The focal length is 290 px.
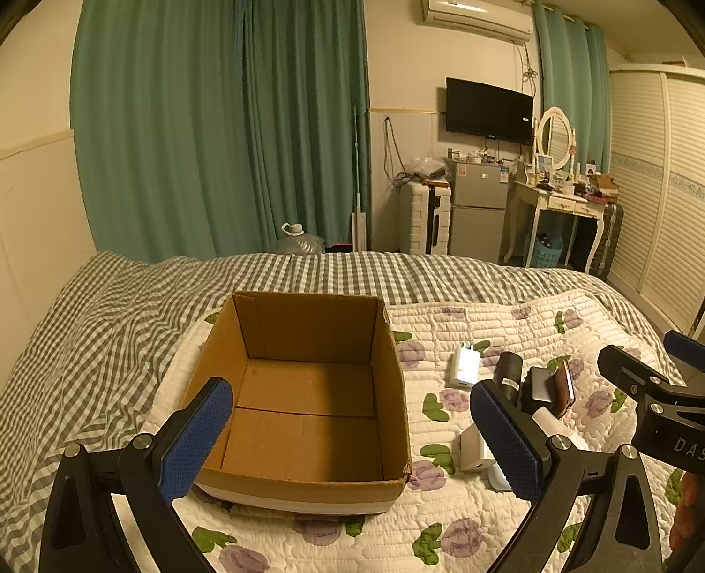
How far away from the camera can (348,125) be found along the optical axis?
6.268ft

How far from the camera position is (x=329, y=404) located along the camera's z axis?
1.057ft

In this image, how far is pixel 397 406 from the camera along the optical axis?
0.224m

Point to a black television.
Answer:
(489, 111)

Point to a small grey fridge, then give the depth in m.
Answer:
(478, 209), 1.729 m

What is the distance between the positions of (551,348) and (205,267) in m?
0.723

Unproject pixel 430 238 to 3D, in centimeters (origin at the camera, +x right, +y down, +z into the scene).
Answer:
(50.4, -31.5, 181.9)

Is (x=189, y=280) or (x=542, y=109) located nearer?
(x=189, y=280)

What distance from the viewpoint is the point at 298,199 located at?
7.152ft

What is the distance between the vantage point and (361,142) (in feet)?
6.397

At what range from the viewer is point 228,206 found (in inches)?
66.45

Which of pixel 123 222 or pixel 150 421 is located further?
pixel 123 222

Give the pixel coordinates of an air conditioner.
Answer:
(476,14)

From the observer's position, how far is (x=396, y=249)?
229.3 cm

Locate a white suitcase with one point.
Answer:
(424, 216)

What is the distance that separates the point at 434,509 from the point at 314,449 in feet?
0.466

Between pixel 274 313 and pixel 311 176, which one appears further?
pixel 311 176

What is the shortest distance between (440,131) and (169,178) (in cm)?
177.2

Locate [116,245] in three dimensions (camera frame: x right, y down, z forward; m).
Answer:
(-0.874, -0.164, 0.796)

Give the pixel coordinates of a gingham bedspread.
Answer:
[103,333]

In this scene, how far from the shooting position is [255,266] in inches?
22.61

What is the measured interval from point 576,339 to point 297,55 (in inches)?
91.12
